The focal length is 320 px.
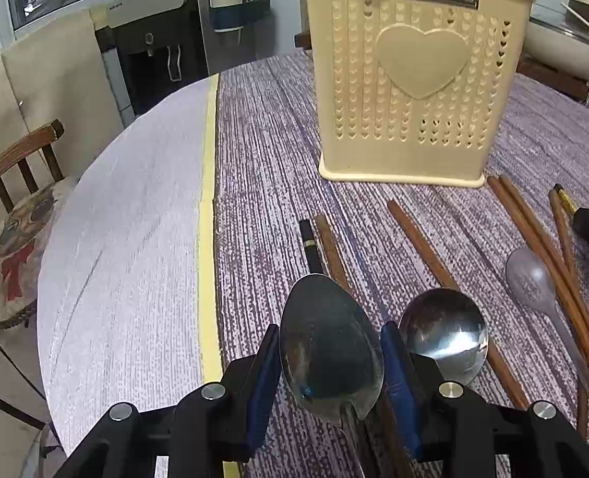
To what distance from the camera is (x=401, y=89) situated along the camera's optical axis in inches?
6.87

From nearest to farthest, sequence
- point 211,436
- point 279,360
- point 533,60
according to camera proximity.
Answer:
point 211,436 → point 279,360 → point 533,60

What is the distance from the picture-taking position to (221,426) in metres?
0.068

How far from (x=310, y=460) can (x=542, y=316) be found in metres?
0.144

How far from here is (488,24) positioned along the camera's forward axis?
12.8 centimetres

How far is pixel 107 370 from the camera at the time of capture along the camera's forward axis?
5.72 inches

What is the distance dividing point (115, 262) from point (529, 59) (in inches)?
36.86

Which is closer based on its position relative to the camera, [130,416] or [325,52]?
[130,416]

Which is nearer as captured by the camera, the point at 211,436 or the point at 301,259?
the point at 211,436

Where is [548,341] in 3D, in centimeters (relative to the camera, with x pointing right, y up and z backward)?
(13.4, -5.5, -12.5)

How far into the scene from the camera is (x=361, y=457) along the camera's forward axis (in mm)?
102

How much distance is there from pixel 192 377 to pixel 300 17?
0.920 meters

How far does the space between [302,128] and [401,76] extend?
0.472 feet

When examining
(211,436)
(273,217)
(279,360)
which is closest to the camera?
(211,436)

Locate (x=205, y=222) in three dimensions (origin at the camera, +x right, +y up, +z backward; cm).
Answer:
(-6.2, 1.1, -21.8)

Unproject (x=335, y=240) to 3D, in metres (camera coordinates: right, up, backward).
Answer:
(0.025, -0.001, -0.193)

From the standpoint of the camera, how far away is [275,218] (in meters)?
0.213

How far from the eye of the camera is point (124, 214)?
0.785ft

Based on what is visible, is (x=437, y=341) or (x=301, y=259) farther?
(x=301, y=259)

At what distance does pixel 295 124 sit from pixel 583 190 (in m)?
0.292

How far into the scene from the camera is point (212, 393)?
0.251 ft

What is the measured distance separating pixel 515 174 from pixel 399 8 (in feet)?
0.580

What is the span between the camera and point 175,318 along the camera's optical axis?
0.546 ft
